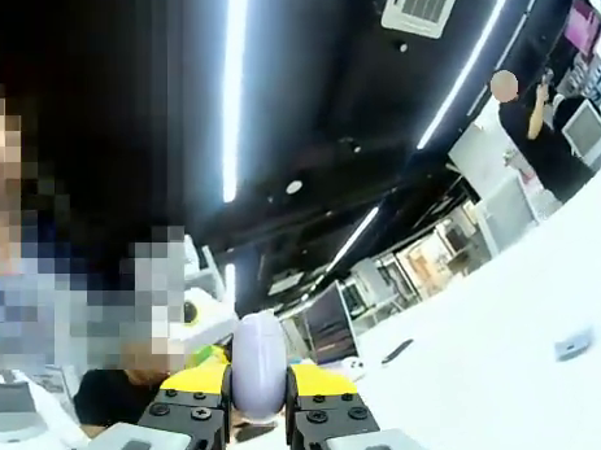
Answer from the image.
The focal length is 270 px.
Q: In terms of distance to the camera, which is greater: the spot at <353, 188> or the spot at <453, 83>?
A: The spot at <353, 188>.
Q: Pick the farther one: the spot at <266, 174> or the spot at <427, 173>.
A: The spot at <427, 173>.
Q: What's the camera's distance to the spot at <480, 147>?
A: 4.25 metres.
Q: From where the camera sits, does the spot at <321, 25> lie nearer than the spot at <135, 178>? Yes or no?
A: Yes.
Q: Compute the norm of the vector from the spot at <453, 83> to the spot at <321, 25>.
A: 2.45 metres.
Q: In the actual world, the spot at <353, 188> is how far from the spot at <480, 147>?
A: 2.77 metres.
Q: Q: distance between the spot at <427, 173> and the spot at <135, 178>?
A: 5.23 metres.
